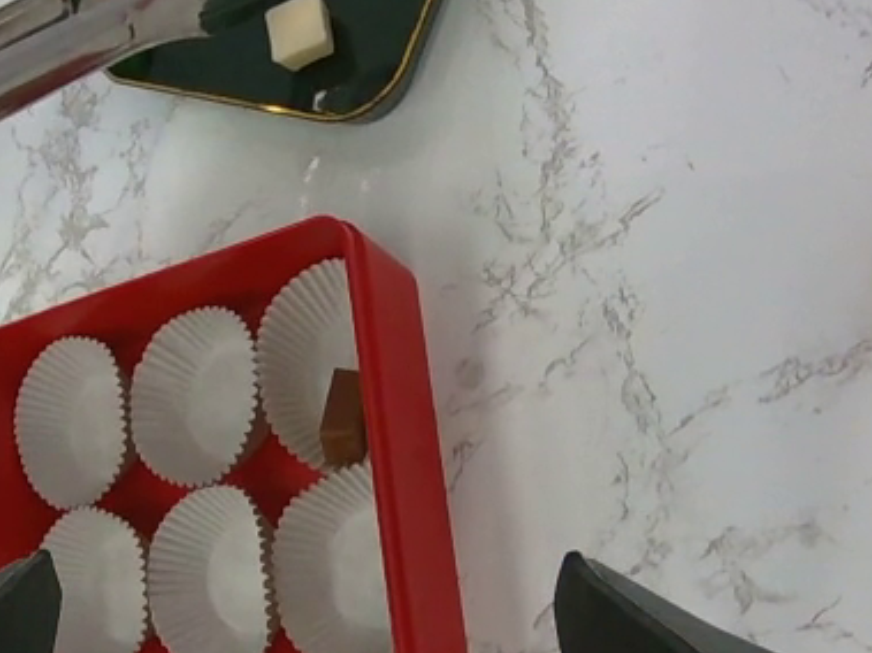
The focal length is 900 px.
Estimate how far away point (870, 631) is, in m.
0.286
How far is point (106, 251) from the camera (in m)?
0.463
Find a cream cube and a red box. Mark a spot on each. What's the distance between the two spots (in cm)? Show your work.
Cream cube: at (300, 28), depth ~ 39.7 cm
Red box: at (238, 279), depth ~ 37.4 cm
Gap across the image ~ 11.9 cm
Depth gap = 39.7 - 37.4 = 2.3 cm
Straight-line distance = sqrt(gap across the image**2 + depth gap**2) = sqrt(11.9**2 + 2.3**2) = 12.1 cm
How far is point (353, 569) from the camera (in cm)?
35.1
